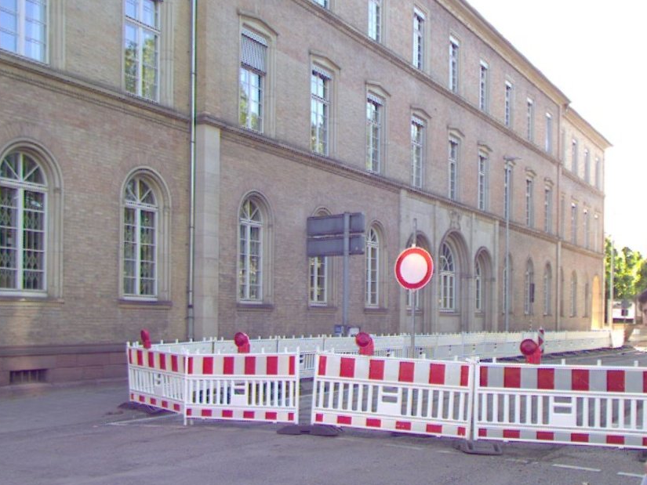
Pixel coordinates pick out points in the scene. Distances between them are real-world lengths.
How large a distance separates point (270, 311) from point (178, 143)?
4.96m

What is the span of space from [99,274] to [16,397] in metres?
3.28

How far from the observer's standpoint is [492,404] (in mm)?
14015

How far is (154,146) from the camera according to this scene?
57.7ft

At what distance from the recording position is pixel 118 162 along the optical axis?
1660cm

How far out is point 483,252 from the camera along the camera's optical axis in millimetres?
34439

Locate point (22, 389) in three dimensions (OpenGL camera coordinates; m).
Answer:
(-5.52, -2.61, -14.06)

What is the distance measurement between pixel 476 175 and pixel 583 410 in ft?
70.8

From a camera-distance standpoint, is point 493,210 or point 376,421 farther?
point 493,210

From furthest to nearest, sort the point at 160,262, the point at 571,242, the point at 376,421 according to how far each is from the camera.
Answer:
1. the point at 571,242
2. the point at 160,262
3. the point at 376,421

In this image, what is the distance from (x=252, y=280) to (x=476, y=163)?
54.7ft

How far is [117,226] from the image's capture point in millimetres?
16424

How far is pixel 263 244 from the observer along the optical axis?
2048 cm

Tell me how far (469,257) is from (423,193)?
4945 mm

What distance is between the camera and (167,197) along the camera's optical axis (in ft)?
58.4

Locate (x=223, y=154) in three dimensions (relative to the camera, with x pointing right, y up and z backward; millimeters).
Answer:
(-2424, 2016, -18998)

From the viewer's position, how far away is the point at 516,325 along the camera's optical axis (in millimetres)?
31420

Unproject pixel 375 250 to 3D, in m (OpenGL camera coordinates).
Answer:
(1.75, -0.28, -26.05)

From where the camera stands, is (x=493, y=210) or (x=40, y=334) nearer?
(x=40, y=334)

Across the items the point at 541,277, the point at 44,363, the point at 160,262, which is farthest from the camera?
the point at 541,277

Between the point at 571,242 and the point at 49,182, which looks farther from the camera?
the point at 571,242

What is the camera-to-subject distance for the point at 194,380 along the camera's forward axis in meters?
14.6

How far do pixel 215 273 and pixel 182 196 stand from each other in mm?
1895
